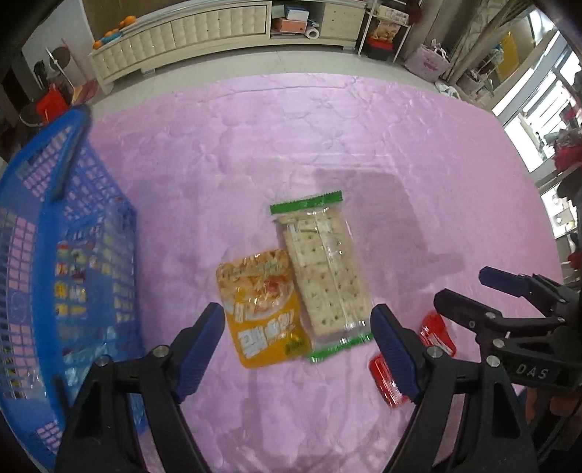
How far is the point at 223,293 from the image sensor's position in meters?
0.173

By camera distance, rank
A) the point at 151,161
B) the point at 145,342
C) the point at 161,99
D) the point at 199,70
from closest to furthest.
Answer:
the point at 145,342 → the point at 151,161 → the point at 161,99 → the point at 199,70

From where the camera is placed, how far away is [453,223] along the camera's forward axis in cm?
21.6

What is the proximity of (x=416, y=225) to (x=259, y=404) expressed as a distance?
0.225 meters

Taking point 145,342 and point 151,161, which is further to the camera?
point 151,161

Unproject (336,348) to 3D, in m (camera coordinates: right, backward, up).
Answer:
(0.037, -0.163, -0.090)

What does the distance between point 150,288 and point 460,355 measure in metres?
0.316

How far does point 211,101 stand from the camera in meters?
0.251

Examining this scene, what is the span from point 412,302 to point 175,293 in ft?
0.696

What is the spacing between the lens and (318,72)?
0.968 meters

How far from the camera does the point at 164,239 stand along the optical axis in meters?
0.185

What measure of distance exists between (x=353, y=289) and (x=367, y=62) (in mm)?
1547

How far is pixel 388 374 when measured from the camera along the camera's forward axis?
15.6 centimetres

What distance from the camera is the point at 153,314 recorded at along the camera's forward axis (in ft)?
0.528

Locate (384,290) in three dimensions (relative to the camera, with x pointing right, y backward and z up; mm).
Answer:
(83, -183, -48)

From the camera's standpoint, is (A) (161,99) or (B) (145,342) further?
(A) (161,99)

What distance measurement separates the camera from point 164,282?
0.565 feet

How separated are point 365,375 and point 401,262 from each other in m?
0.109

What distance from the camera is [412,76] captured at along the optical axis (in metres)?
1.103

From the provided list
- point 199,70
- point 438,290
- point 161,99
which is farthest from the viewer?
point 199,70

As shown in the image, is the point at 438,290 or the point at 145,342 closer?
the point at 145,342

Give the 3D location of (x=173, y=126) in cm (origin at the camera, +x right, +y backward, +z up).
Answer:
(-14.9, -23.3, 14.1)

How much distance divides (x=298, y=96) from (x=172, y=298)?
0.280 m
